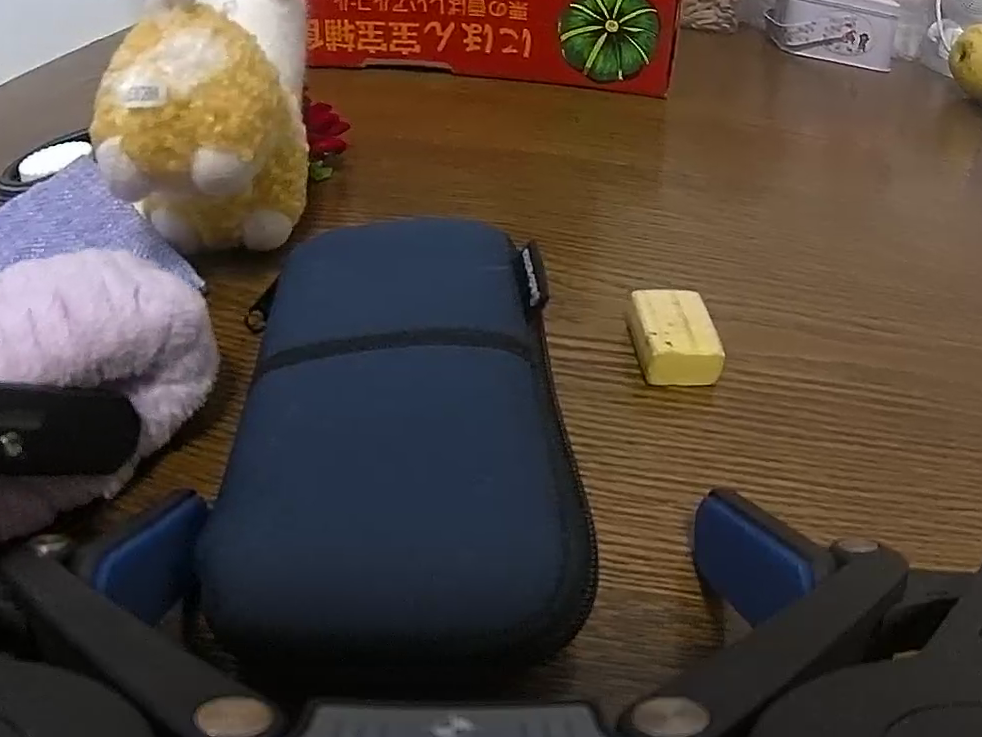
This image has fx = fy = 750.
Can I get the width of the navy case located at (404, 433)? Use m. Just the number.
0.069
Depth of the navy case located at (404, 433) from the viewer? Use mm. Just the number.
144
